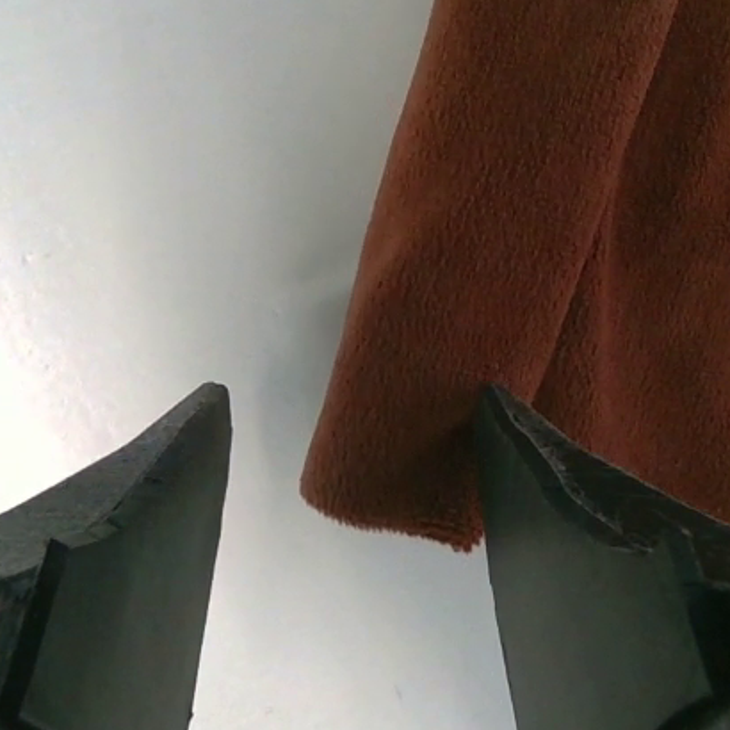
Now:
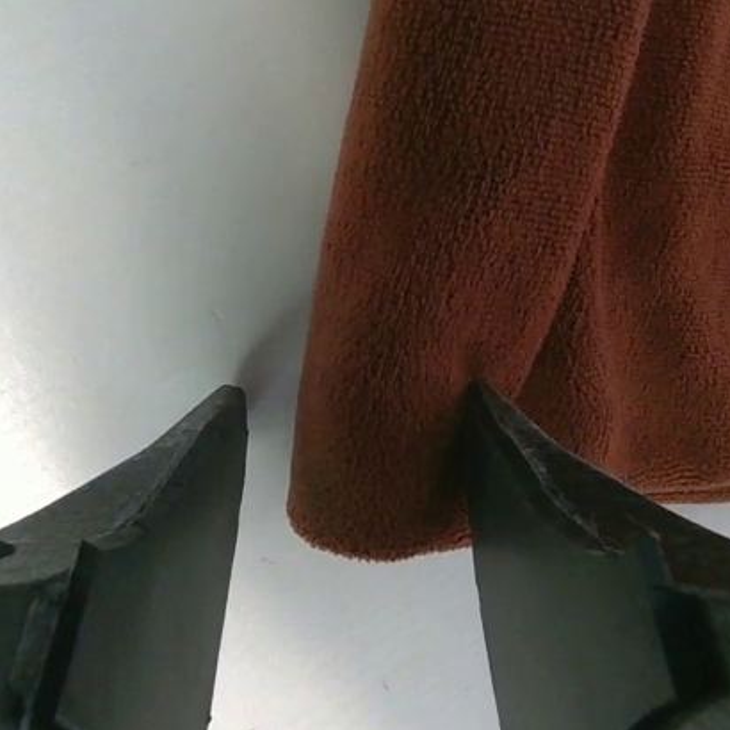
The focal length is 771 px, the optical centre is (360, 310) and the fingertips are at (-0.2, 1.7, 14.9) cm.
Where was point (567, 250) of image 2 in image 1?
[567, 260]
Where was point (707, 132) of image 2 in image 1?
[724, 191]
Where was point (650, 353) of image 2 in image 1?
[666, 392]
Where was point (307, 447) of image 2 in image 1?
[329, 422]
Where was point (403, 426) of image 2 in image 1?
[421, 410]
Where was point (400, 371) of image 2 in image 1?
[414, 359]
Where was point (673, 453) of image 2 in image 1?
[687, 492]
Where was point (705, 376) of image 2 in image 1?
[720, 419]
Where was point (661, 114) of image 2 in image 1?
[681, 171]
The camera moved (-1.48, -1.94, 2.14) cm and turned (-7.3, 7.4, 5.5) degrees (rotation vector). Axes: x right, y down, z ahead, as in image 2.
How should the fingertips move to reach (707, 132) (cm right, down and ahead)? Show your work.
Match in image 1: (724, 191)
Lens distortion: small
Corrected for the turn = (724, 191) rotated by (7.3, -7.4, -5.5) degrees = (600, 67)
Shift in x = 600 - 707 = -107 px
Pixels from centre = 600 - 360 = 240 px
Depth = (focal length × move right - pixels from centre × move ahead) / shift = (771 × (-1.48) - 240 × 2.14) / (-107) = (-1141.08 - 513.6) / (-107) = -1654.68 / (-107) = 15.5 cm
Right of the camera = (x - centre x) × depth / focal length = (707 - 360) × 15.5 / 771 = 7.0 cm
Down from the camera = (y - centre y) × depth / focal length = (132 - 310) × 15.5 / 771 = -3.6 cm
From the fingertips = (right, down, depth) - fingertips = (7.0, -3.6, 15.5) - (-0.2, 1.7, 14.9) = (7.2, -5.3, 0.6) cm
Between the fingers? no
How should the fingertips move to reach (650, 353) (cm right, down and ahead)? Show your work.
Match in image 1: (666, 392)
Lens distortion: small
Corrected for the turn = (666, 392) rotated by (7.3, -7.4, -5.5) degrees = (557, 268)
Shift in x = 557 - 650 = -93 px
Pixels from centre = 557 - 360 = 197 px
Depth = (focal length × move right - pixels from centre × move ahead) / shift = (771 × (-1.48) - 197 × 2.14) / (-93) = (-1141.08 - 421.58) / (-93) = -1562.66 / (-93) = 16.8 cm
Right of the camera = (x - centre x) × depth / focal length = (650 - 360) × 16.8 / 771 = 6.3 cm
Down from the camera = (y - centre y) × depth / focal length = (353 - 310) × 16.8 / 771 = 0.9 cm
From the fingertips = (right, down, depth) - fingertips = (6.3, 0.9, 16.8) - (-0.2, 1.7, 14.9) = (6.5, -0.8, 1.9) cm
Between the fingers? no
